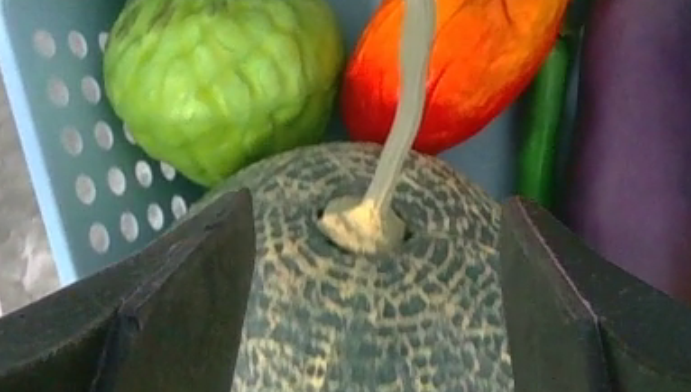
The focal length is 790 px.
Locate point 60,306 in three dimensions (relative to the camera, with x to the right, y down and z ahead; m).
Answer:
(-0.033, 0.013, 0.096)

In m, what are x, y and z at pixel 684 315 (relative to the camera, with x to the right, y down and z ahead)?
(0.038, 0.013, 0.087)

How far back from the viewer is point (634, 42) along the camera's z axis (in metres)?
0.225

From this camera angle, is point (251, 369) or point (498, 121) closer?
point (251, 369)

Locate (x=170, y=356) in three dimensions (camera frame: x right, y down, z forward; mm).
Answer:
(-21, 19, 101)

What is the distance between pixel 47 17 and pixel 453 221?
13.4cm

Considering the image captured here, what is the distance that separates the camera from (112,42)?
240mm

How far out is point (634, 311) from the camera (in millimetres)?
87

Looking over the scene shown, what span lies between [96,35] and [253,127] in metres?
0.066

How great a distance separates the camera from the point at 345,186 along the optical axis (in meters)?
0.201

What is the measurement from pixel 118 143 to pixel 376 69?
0.287 ft

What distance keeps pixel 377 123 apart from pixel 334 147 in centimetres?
2.1

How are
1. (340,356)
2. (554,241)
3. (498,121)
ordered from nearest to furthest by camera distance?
(554,241) → (340,356) → (498,121)

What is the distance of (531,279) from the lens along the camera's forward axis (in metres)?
0.107

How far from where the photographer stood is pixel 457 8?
0.216 metres

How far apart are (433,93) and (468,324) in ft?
0.244

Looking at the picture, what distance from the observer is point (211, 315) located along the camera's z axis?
0.121 m

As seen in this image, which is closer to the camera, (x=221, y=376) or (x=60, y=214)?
(x=221, y=376)

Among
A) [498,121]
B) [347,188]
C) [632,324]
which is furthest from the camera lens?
[498,121]

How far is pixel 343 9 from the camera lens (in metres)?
0.276

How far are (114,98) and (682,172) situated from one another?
0.170 m

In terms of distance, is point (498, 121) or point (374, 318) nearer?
point (374, 318)

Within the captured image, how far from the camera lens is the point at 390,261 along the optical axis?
0.184 meters
